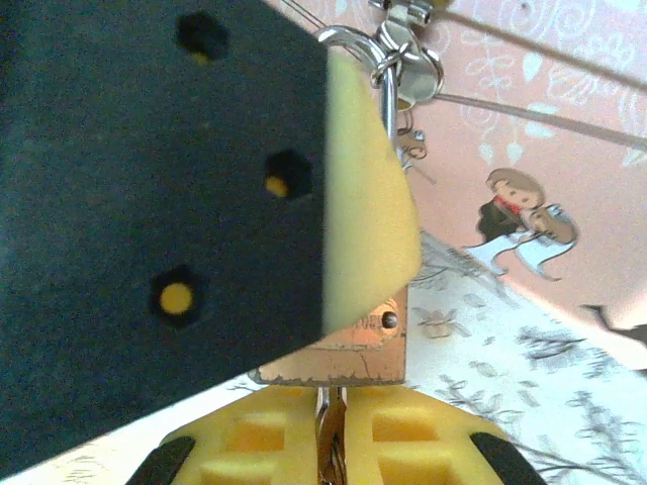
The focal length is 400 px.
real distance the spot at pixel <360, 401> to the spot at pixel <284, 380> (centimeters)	1.7
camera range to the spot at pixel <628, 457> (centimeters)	11.0
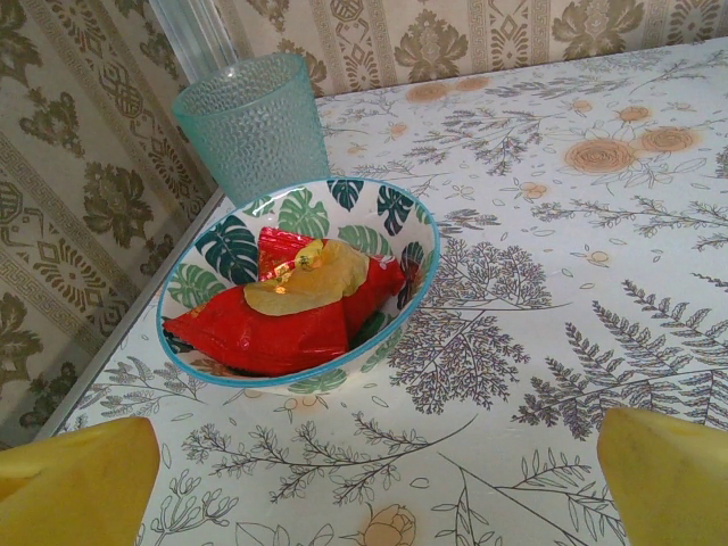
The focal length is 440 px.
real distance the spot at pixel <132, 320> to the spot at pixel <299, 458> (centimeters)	18.5
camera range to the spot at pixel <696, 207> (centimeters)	23.0
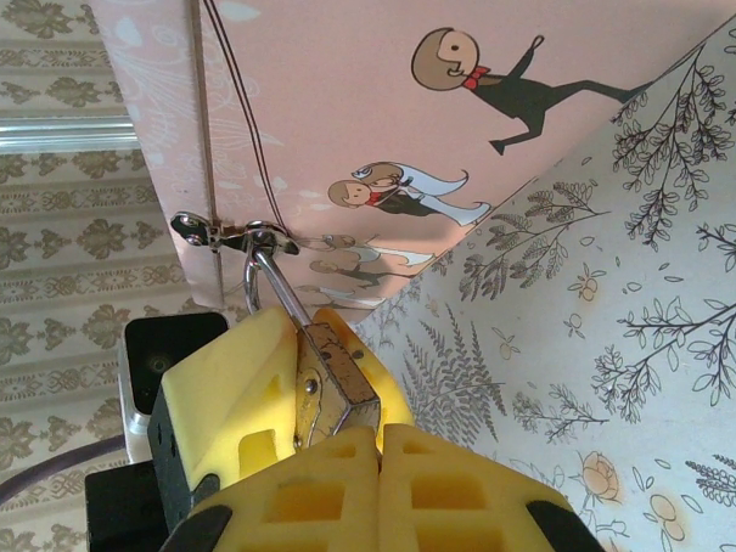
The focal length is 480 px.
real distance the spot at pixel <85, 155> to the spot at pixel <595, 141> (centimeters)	84.1
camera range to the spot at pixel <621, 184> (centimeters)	14.7
